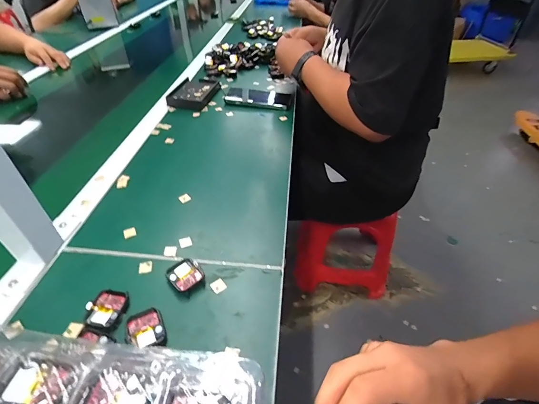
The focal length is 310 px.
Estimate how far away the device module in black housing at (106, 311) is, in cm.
34.6
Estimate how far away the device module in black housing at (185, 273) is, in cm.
38.1
